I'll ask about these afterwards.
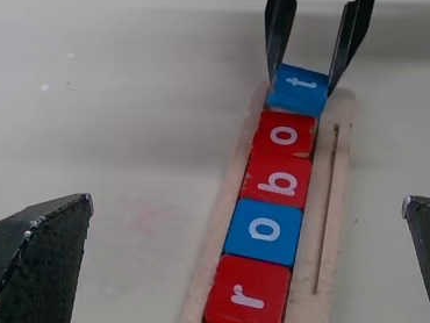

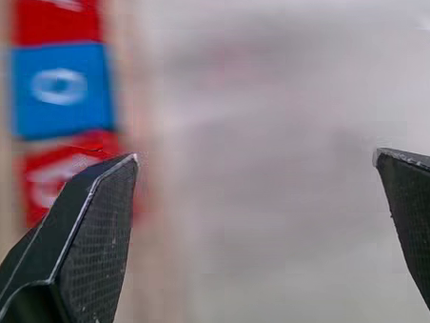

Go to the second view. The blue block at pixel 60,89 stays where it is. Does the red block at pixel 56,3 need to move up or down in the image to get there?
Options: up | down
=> down
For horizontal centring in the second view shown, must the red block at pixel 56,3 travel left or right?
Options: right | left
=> right
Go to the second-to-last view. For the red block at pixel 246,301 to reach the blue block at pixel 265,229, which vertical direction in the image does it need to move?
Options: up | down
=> up
